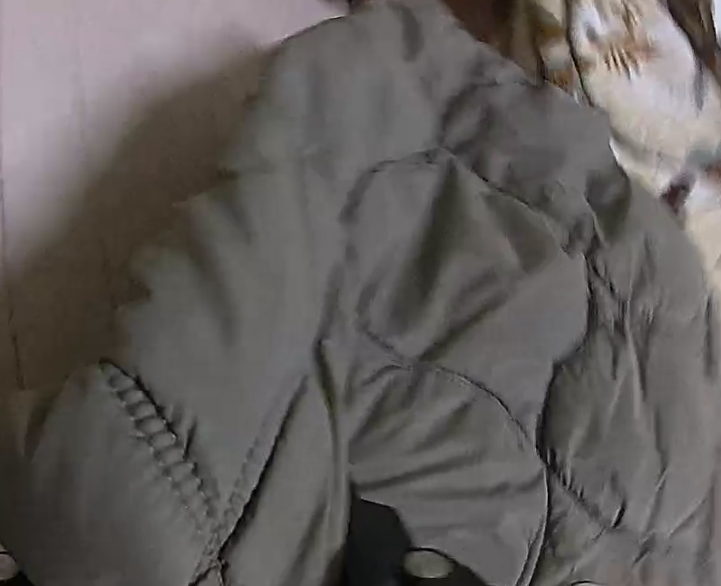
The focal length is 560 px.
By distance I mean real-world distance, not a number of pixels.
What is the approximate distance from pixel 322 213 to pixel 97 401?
90mm

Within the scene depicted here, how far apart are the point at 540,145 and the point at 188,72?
17.4 centimetres

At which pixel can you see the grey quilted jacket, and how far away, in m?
(443,289), 0.175 m

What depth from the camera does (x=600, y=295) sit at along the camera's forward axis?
0.693 ft

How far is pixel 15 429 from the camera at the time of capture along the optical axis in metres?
0.074

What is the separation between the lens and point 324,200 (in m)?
0.159

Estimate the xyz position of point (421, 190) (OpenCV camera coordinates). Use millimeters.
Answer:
(22, -36, 195)

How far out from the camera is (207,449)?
89 millimetres

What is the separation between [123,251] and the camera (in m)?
0.180

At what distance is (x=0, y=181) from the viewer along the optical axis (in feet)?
0.505

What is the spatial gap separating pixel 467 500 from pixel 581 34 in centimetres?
39.1

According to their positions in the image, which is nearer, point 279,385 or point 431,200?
point 279,385

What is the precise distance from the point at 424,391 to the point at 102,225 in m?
0.121

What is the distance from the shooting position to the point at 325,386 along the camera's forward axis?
12.8 centimetres

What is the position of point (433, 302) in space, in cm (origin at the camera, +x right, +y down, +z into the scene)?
(2.3, 0.3, 17.2)

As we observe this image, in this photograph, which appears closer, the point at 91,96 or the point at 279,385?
the point at 279,385

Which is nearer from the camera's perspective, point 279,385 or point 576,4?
point 279,385

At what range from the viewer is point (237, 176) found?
134mm
